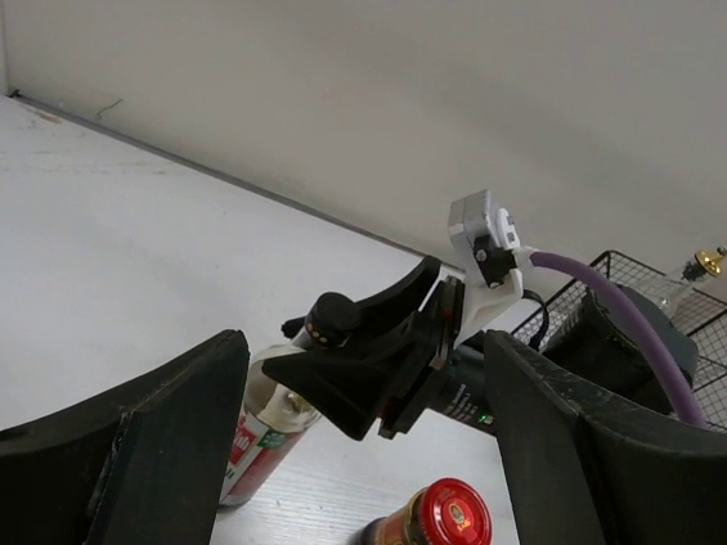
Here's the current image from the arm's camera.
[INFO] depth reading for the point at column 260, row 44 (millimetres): 609
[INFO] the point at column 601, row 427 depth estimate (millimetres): 75
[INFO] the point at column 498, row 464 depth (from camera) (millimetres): 620
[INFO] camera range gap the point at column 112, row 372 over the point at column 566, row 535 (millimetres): 394
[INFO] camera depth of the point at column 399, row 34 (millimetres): 598
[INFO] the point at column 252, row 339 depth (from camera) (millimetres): 572
